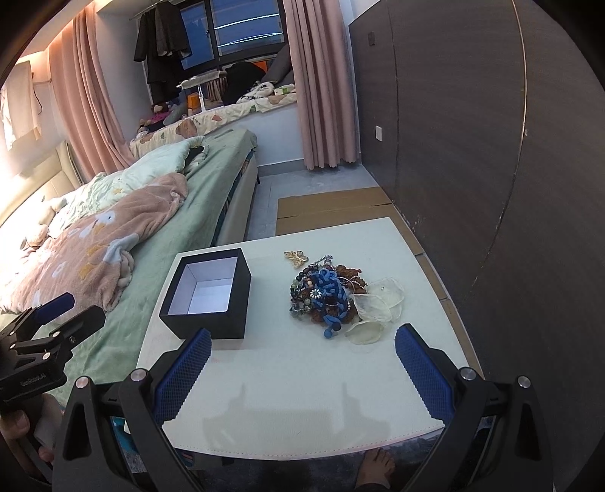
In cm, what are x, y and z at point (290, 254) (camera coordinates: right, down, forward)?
(-2.1, -0.9, 39.4)

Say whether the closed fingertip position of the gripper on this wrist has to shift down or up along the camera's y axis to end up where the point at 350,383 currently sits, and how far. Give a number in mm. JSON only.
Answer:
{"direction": "down", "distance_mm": 100}

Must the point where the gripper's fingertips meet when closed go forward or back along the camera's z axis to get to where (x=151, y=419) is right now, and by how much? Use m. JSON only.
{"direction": "back", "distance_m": 0.087}

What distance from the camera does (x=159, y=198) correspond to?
1.982 ft

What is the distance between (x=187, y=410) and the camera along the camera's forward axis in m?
0.214

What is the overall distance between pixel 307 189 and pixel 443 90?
1.135 m

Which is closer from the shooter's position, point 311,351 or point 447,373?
point 447,373

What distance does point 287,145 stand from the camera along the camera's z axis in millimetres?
1697

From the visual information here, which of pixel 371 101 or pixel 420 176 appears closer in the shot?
pixel 420 176

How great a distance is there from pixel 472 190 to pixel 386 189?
2.720 feet

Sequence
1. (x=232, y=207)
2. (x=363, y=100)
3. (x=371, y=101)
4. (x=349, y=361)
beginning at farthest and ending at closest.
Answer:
1. (x=363, y=100)
2. (x=371, y=101)
3. (x=232, y=207)
4. (x=349, y=361)

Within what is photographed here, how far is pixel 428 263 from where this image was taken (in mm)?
909

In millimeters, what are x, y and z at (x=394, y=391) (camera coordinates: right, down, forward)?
(99, 143, 208)

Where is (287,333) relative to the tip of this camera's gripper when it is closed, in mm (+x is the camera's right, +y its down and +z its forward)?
(-20, 59, 159)

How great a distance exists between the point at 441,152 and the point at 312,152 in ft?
3.586

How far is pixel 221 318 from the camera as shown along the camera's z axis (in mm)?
259

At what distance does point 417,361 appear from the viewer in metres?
0.081

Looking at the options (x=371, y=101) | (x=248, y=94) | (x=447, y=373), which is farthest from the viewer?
(x=248, y=94)

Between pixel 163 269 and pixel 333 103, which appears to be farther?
pixel 333 103

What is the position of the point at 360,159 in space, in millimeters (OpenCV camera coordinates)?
(480, -825, 1773)

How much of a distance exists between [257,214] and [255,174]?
1.160 feet

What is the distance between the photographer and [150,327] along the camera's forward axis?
0.314 metres

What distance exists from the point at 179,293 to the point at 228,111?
1.686 metres

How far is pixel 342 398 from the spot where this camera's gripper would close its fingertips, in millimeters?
147

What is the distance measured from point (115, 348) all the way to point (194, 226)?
380 mm

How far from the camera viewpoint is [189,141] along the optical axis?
0.929m

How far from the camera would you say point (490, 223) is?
498mm
